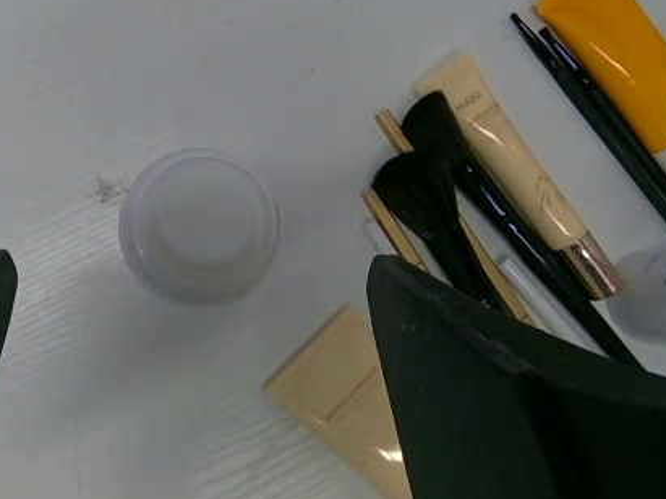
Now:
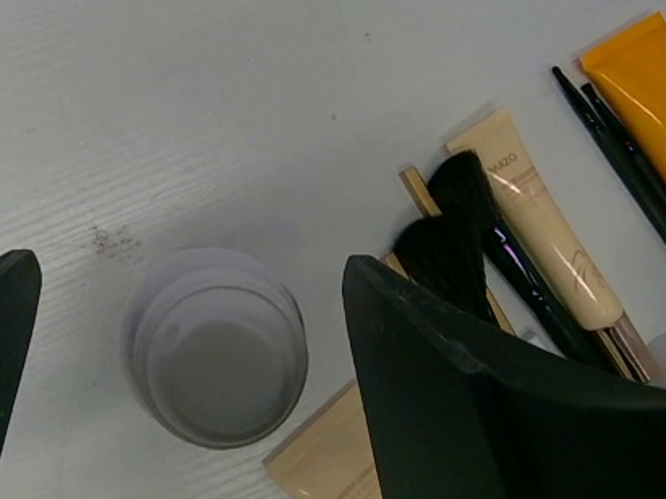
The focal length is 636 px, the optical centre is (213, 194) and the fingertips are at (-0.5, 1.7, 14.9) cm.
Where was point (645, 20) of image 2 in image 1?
out of view
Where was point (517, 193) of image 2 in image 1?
[483, 127]
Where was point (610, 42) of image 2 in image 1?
out of view
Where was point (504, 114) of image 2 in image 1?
[468, 57]
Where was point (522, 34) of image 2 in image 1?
out of view
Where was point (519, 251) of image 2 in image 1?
[487, 180]
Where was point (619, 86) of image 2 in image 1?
[574, 28]
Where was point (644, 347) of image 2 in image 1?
[609, 264]
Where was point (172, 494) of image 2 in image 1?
[179, 420]
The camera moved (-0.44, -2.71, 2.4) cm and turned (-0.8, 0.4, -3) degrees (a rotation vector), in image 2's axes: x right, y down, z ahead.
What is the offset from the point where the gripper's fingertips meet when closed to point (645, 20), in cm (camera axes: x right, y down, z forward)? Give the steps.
In image 1: out of view, so can't triangulate
Depth by eye ≈ 27.6 cm
Right of the camera ≈ 19.1 cm
Down from the camera ≈ -7.7 cm
From the fingertips = (right, down, depth) - fingertips = (19.1, -7.7, 27.6) - (-0.5, 1.7, 14.9) = (19.6, -9.4, 12.7) cm
Is that point where the fingertips would close? no
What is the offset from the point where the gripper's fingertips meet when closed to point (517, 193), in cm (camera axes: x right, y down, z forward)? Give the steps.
In image 1: (483, 127)
Lens distortion: small
With the camera's turn undone = (483, 127) rotated by (0.8, -0.4, 3) degrees = (482, 132)
Parallax in y = 132 - 193 = -61 px
Pixels from centre = 132 - 194 = -62 px
Depth = (focal length · move down - pixels from centre · move ahead) / parallax = (636 · (-2.71) - (-62) · 2.4) / (-61) = (-1723.56 - (-148.8)) / (-61) = -1574.76 / (-61) = 25.8 cm
Right of the camera = (x - centre x) · depth / focal length = (517 - 213) · 25.8 / 636 = 12.3 cm
Down from the camera = (y - centre y) · depth / focal length = (193 - 194) · 25.8 / 636 = 0.0 cm
From the fingertips = (right, down, depth) - fingertips = (12.3, 0.0, 25.8) - (-0.5, 1.7, 14.9) = (12.8, -1.7, 10.9) cm
Is that point where the fingertips would close? no
